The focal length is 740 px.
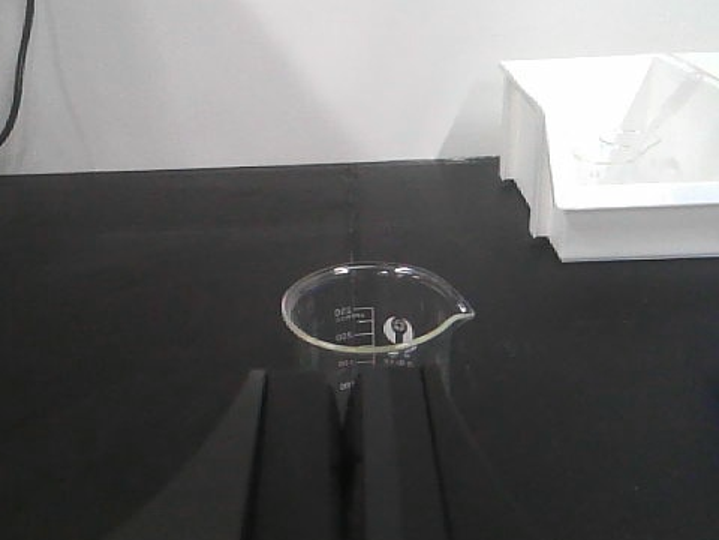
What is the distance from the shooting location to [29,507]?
1.175 feet

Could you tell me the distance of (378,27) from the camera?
735mm

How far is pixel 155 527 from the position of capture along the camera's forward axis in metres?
0.075

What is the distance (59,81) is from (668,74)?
23.59 inches

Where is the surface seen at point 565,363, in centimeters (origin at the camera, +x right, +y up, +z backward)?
(12.4, -5.6, -44.7)

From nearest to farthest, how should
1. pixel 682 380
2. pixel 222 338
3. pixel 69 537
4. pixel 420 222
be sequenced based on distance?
pixel 69 537, pixel 682 380, pixel 222 338, pixel 420 222

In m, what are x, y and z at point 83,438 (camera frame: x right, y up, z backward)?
(-0.150, -0.091, -0.403)

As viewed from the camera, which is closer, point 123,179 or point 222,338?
point 222,338

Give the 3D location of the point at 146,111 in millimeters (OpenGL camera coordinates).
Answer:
(-226, 168, -771)

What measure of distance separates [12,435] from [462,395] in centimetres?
25.0

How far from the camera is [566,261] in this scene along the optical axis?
564 mm

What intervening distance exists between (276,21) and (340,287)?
464 mm

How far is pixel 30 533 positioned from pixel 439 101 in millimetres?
574

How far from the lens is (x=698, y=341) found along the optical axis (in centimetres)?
46.5

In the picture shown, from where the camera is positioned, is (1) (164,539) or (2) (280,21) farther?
(2) (280,21)

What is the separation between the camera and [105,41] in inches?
29.01

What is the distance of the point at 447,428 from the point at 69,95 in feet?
2.505

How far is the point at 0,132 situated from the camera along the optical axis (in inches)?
30.56

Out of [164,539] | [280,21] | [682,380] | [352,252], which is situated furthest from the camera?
[280,21]

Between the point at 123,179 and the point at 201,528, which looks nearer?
the point at 201,528

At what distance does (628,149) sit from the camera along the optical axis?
68.6 centimetres

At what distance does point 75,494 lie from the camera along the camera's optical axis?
0.365m

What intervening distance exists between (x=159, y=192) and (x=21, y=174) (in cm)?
18.3
